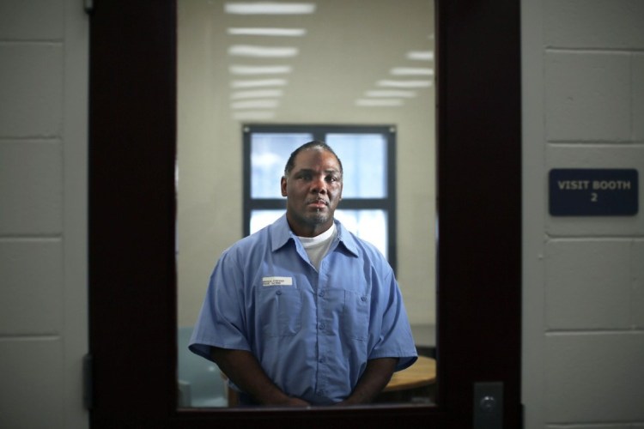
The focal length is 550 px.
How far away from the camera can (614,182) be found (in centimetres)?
123

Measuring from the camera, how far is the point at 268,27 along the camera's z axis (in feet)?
12.1

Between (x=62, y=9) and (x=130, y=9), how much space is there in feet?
0.46

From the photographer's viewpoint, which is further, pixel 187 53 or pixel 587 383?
pixel 187 53

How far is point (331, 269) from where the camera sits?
2.08m

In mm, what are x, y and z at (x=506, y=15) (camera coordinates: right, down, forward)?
(402, -434, 1209)

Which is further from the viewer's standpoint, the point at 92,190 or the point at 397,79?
the point at 397,79

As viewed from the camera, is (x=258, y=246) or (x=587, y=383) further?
(x=258, y=246)

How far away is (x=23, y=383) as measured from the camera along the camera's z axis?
114cm

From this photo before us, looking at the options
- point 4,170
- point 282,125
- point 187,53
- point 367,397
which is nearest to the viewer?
point 4,170

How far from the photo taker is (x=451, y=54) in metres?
1.20

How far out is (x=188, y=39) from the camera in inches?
128

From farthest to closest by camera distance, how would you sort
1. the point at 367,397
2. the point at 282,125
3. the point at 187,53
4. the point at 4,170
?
the point at 282,125, the point at 187,53, the point at 367,397, the point at 4,170

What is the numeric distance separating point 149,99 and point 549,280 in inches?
37.3

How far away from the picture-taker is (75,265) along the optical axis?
3.76ft

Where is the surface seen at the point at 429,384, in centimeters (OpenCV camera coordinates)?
(48, 76, 248)

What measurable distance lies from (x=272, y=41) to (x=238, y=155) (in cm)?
80

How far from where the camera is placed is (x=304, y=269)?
2.06 meters

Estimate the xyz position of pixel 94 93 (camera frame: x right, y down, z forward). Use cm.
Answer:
(-47, -25, 115)

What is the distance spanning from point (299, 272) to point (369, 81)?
2.19m

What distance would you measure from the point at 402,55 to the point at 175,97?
116 inches

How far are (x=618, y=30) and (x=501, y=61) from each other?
29 cm

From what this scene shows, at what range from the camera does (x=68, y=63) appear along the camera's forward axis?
45.2 inches
